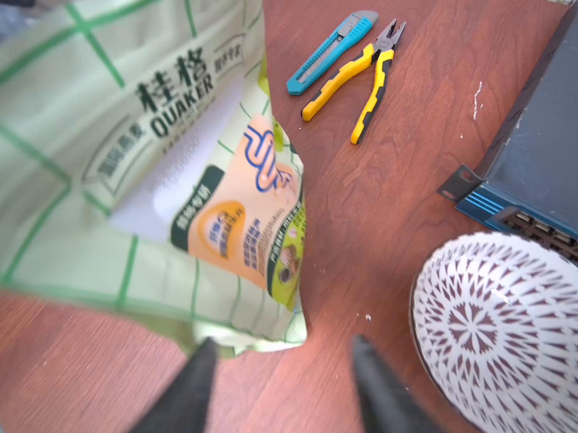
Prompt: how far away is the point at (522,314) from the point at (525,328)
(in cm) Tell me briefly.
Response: That's roughly 0.9 centimetres.

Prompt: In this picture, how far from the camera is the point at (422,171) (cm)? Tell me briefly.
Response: The point at (422,171) sits about 25.7 centimetres away.

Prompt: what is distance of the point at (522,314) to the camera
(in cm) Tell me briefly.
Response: Estimated at 18.3 centimetres.

